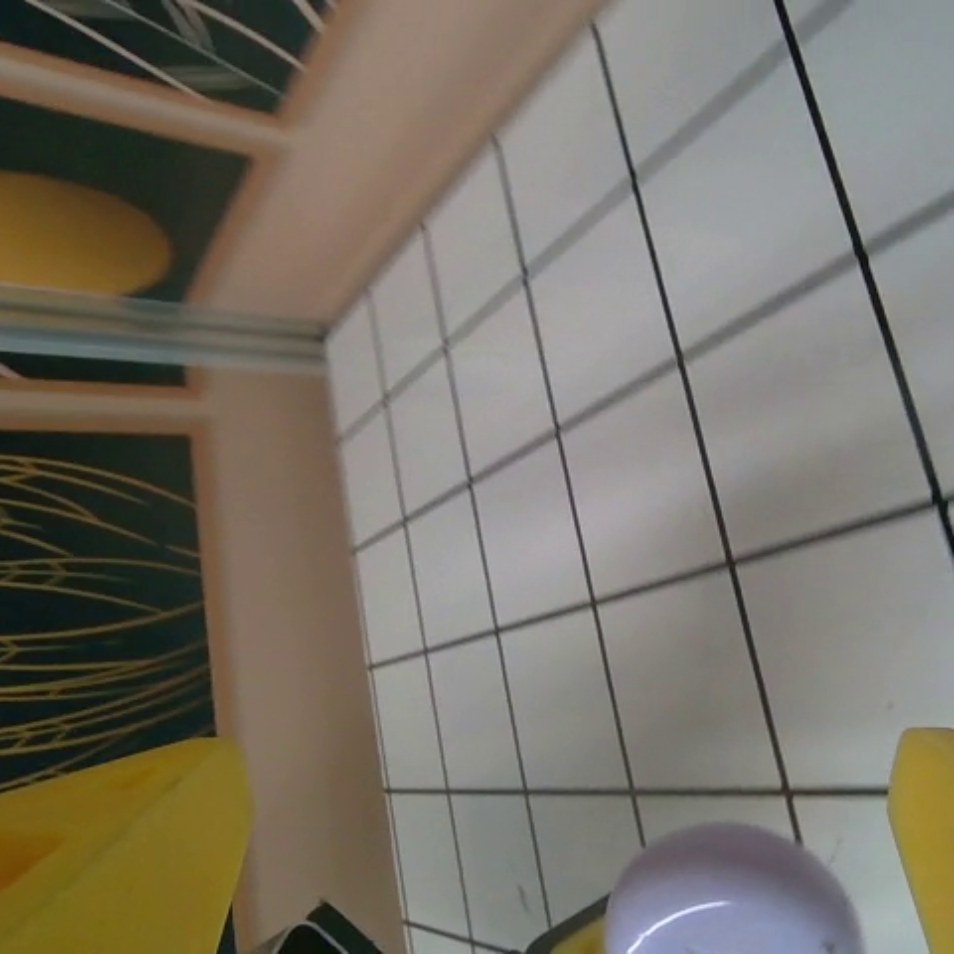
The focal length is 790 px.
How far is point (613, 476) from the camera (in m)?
0.42
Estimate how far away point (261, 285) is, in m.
0.69
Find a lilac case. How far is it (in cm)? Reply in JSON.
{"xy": [730, 895], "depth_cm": 14.4}
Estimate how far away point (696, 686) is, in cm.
37.4
